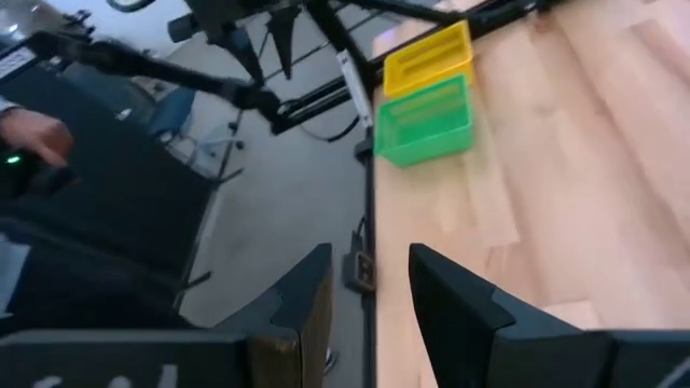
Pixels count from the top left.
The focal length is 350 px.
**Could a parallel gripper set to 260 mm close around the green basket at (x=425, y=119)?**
Yes.

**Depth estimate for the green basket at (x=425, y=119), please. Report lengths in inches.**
23.8 in.

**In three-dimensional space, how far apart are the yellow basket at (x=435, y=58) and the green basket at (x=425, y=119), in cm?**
13.0 cm.

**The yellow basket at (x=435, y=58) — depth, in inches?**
25.3 in.

